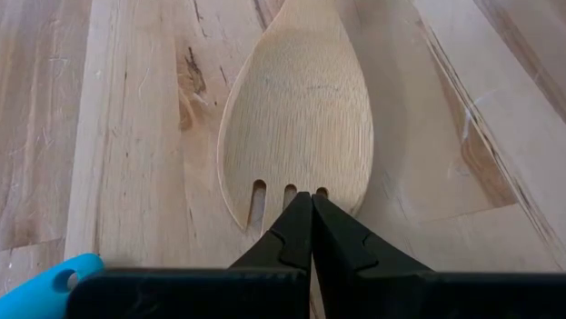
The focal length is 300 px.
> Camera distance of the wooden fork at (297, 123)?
roughly 12.0 cm
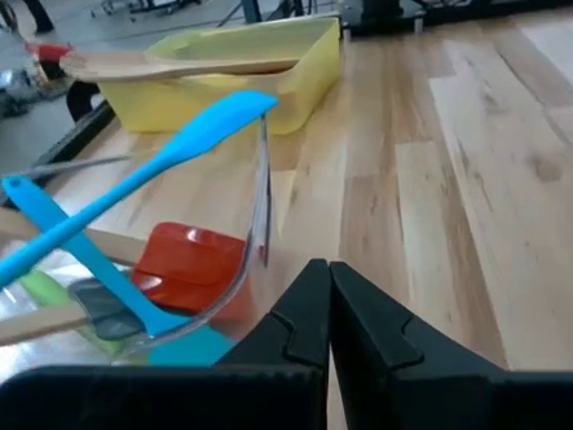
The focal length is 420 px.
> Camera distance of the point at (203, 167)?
roughly 39.0 cm
